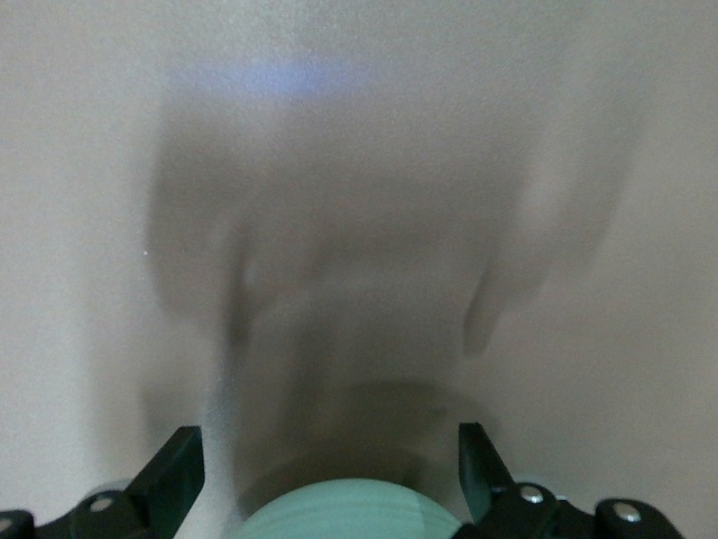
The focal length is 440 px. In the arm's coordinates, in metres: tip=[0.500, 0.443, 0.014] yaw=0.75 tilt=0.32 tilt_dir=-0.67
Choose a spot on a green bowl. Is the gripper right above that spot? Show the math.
Green bowl: pixel (342, 508)
Where the gripper would land: (333, 407)
Error right in the picture: about 0.003 m
Error up in the picture: about -0.016 m
Picture right, in the arm's axes = (cos(yaw), sin(yaw)) = (cos(0.75), sin(0.75)) = (0.732, 0.682)
Picture up, in the arm's axes = (-sin(yaw), cos(yaw)) = (-0.682, 0.732)
Move = error right * picture right + error up * picture up = 0.003 * (0.732, 0.682) + (-0.016) * (-0.682, 0.732) = (0.013, -0.010) m
Goal = tip + move = (0.500, 0.443) + (0.013, -0.010) = (0.513, 0.433) m
Length of the move = sqrt(0.013^2 + (-0.010)^2) = 0.016 m
Lined up (within 0.02 m)? 0.016 < 0.02, so yes
